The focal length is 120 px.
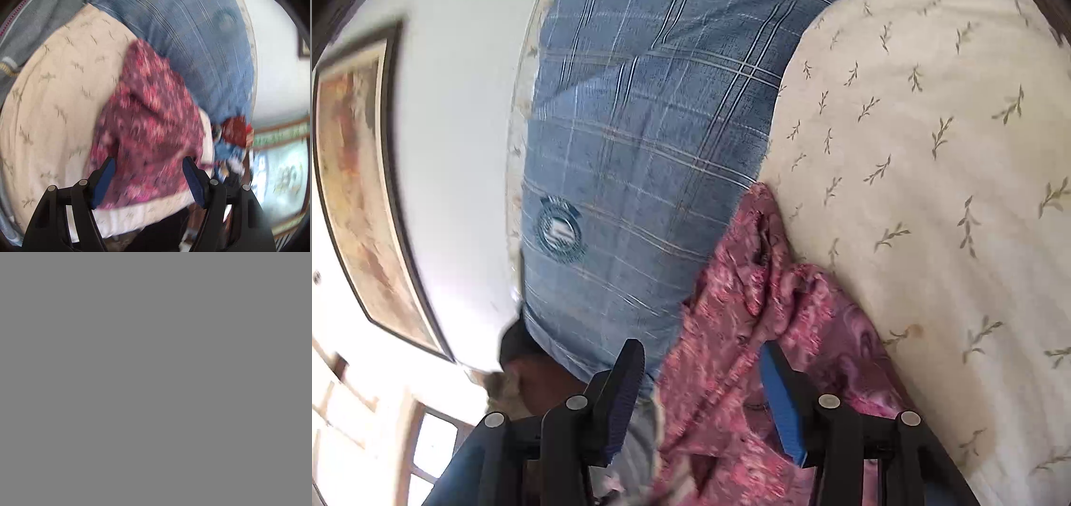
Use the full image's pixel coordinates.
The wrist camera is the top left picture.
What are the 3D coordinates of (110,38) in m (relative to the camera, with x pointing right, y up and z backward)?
(-0.085, 0.189, -0.192)

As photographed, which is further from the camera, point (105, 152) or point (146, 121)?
point (146, 121)

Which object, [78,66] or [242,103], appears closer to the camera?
[78,66]

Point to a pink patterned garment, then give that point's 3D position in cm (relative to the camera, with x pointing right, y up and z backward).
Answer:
[147,124], at (-0.6, 0.6, -21.7)

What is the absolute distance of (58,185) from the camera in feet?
0.331

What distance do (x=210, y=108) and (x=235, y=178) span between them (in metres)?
0.445

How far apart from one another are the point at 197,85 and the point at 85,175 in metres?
0.534

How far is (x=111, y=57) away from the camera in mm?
195

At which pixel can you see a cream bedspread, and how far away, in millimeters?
(54, 92), 112 millimeters

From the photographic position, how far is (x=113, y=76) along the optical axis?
0.641 ft

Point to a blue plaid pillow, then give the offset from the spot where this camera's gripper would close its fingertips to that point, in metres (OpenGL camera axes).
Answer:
(203,50), offset (0.201, 0.322, -0.217)

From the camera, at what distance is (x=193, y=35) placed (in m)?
0.293

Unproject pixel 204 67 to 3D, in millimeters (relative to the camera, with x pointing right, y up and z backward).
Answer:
(223, 247, -413)

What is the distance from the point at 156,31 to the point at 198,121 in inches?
15.13

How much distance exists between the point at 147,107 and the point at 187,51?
11.68 inches

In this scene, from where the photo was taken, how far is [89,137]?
0.152 m

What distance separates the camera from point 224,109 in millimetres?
672

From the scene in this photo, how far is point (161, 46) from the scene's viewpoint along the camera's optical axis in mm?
326

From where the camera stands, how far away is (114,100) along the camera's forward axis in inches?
6.51

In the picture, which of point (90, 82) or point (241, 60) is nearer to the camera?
point (90, 82)
